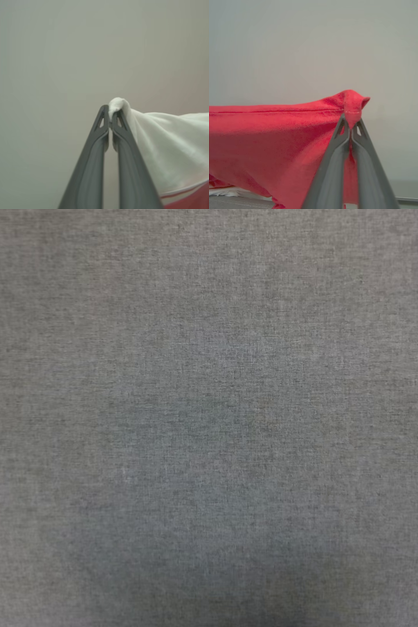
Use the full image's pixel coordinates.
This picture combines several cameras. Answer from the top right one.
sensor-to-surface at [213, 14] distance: 27.5 centimeters
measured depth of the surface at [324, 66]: 25.7 centimeters
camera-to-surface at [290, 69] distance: 28.3 centimeters
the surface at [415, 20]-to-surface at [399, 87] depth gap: 5.6 centimeters
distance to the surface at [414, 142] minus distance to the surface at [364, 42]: 6.6 centimeters
